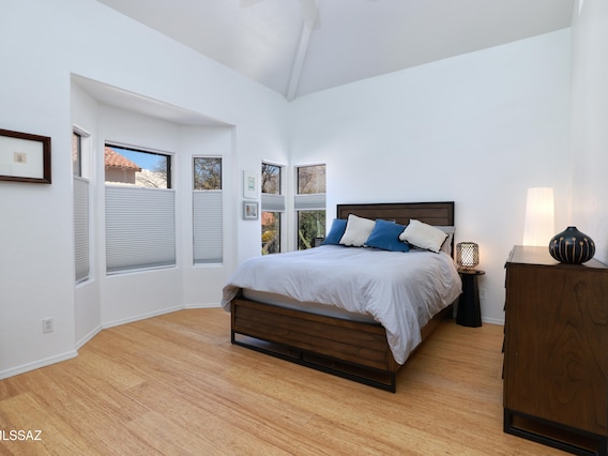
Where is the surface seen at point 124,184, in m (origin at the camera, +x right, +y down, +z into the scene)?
(-2.11, -0.51, 3.86)

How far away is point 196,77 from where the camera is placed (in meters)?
3.95

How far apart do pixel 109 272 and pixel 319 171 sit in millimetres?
3216

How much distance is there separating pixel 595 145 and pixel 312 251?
8.19ft

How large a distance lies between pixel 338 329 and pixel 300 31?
384 centimetres

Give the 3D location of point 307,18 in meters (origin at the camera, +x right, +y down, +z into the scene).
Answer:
(0.04, -2.55, 4.09)

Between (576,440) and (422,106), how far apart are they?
3684 millimetres

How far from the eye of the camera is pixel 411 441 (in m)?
1.78

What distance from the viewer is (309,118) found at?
5.26m

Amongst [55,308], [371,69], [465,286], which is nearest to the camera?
[55,308]

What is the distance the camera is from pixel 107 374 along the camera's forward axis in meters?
2.51

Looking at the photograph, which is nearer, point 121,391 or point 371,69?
point 121,391

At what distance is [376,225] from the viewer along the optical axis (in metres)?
4.03

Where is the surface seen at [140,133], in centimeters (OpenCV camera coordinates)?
(-196, -114, 394)

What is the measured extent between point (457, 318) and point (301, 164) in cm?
309

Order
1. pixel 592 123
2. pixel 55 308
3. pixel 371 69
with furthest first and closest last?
pixel 371 69 > pixel 55 308 > pixel 592 123

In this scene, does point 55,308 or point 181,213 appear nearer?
point 55,308

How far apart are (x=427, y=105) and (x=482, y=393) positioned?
11.0 feet

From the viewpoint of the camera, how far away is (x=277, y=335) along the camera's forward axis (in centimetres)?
280

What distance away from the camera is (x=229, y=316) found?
4.07m

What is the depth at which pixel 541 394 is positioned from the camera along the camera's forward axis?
1.76 meters

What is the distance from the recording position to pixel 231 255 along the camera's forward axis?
14.9 ft
